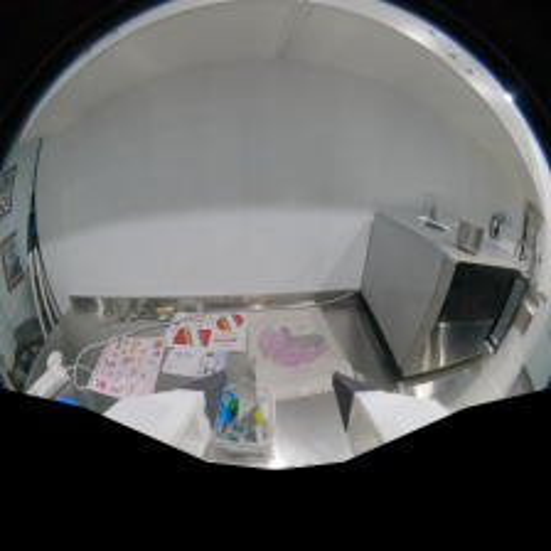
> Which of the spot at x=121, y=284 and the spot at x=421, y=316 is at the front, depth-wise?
That's the spot at x=421, y=316.
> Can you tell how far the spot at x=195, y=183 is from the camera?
Its depth is about 49.1 cm.
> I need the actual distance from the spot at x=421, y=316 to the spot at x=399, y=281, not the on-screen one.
Approximately 11.4 cm.
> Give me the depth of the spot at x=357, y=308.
Around 64.2 cm.
